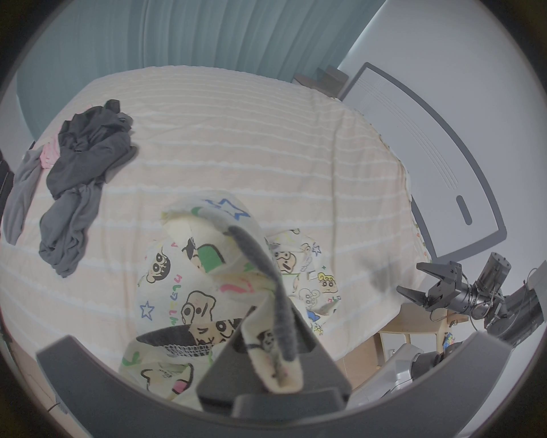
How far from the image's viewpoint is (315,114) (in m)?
0.650

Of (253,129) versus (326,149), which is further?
(326,149)

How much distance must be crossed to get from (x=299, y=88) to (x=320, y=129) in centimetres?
56.7

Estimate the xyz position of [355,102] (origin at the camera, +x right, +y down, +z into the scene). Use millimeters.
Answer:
(661, -936, 898)

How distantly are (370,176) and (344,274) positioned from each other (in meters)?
0.408

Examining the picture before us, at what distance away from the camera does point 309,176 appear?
41.5 cm

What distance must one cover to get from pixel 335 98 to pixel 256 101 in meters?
0.935

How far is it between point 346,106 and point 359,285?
93.0 cm

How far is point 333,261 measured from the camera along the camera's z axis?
31.9 cm

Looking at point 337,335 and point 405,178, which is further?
point 405,178

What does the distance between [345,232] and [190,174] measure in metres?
0.406

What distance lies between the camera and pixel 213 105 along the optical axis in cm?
43.6

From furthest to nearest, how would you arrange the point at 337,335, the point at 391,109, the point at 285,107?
the point at 391,109
the point at 285,107
the point at 337,335

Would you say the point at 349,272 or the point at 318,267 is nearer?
the point at 318,267

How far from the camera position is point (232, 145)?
36.9cm

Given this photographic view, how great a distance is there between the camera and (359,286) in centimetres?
31.9

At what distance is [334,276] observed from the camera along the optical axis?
0.304m

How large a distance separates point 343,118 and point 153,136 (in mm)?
806

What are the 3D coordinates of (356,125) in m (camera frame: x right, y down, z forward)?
(0.417, -0.467, 0.599)

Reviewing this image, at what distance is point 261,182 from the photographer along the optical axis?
0.346 meters

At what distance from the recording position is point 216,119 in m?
0.404

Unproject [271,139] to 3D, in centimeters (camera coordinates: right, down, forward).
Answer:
(-0.4, -25.1, 43.6)

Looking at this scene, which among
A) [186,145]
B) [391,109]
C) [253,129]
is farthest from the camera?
[391,109]
